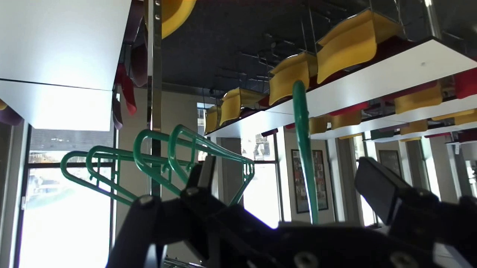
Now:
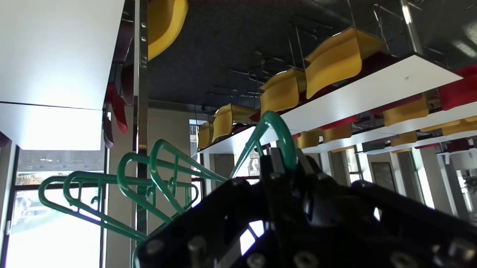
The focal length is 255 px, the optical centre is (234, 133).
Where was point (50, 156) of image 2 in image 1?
[61, 135]
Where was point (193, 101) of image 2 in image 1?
[201, 84]
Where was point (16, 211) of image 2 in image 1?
[29, 189]
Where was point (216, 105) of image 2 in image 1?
[224, 89]
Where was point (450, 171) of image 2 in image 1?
[459, 161]
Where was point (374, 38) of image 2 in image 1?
[391, 21]
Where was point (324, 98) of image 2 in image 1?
[335, 83]
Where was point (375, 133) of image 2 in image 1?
[385, 120]
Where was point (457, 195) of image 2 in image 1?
[464, 186]
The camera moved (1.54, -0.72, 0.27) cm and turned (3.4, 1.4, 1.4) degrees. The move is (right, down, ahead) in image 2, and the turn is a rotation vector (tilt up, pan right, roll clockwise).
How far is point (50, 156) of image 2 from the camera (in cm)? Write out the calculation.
Match in image 1: (61, 135)
Lens distortion: small
With the camera's turn undone = (61, 135) rotated by (-3.4, -1.4, -1.4) degrees = (52, 155)
Shift in x = 52 - 50 = 2 px, too small to triangulate
Depth by eye: about 334.6 cm
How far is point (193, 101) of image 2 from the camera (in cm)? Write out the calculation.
Match in image 1: (201, 84)
Lens distortion: small
With the camera's turn undone = (201, 84) rotated by (-3.4, -1.4, -1.4) degrees = (194, 100)
Shift in x = 194 - 193 = 1 px, too small to triangulate
Depth by eye: about 378.4 cm
